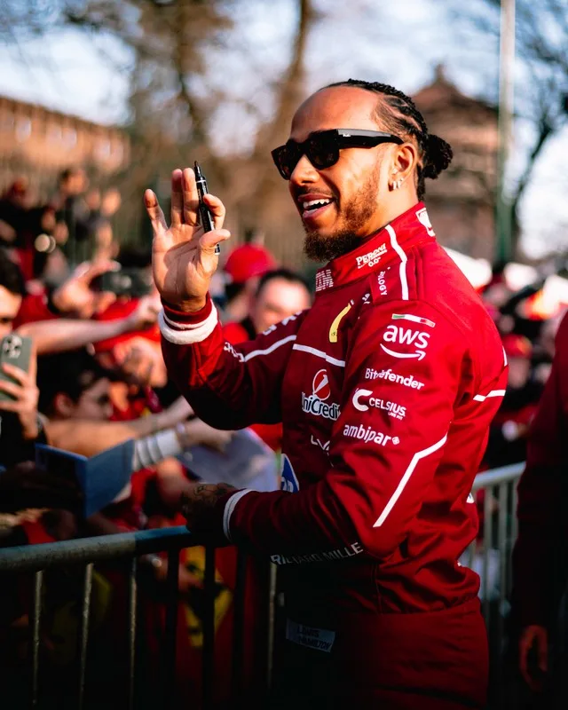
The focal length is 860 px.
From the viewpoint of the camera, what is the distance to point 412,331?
1.88 m

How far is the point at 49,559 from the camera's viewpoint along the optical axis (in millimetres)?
2115

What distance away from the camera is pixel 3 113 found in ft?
31.7

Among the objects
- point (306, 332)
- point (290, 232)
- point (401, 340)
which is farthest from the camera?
point (290, 232)

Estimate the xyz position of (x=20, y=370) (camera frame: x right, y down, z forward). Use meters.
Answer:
(-0.96, 0.06, 3.13)

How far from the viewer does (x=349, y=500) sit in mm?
1757

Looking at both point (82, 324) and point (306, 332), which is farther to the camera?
point (82, 324)

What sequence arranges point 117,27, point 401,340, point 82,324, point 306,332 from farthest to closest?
point 117,27 > point 82,324 > point 306,332 > point 401,340

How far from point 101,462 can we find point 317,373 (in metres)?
1.07

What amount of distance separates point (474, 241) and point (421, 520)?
108ft

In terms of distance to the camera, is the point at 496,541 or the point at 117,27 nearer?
the point at 496,541

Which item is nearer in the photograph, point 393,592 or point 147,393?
point 393,592

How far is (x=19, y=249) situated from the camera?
7.02m

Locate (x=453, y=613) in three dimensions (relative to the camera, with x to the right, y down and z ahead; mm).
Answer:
(416, 633, 2092)

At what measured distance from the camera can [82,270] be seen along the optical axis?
541 cm

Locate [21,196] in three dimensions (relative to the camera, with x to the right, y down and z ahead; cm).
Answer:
(-237, -143, 772)

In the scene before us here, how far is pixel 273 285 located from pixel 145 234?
6222 mm

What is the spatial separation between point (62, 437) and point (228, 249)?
10056mm

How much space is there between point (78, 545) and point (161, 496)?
150 centimetres

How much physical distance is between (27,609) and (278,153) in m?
1.63

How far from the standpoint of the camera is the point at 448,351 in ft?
6.23

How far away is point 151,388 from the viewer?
4.20 metres

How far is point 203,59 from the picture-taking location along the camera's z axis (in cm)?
1371
